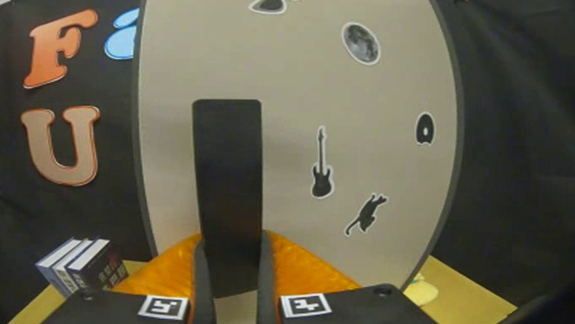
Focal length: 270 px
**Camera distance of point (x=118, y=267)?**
0.496 meters

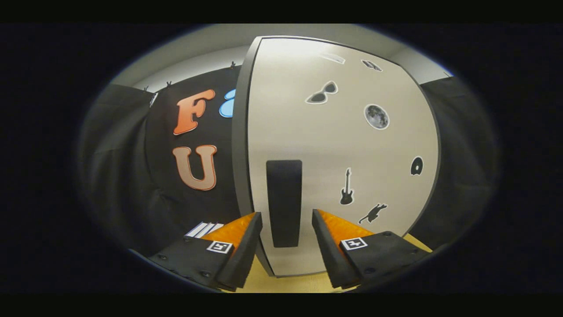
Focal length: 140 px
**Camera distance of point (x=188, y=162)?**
0.615 meters

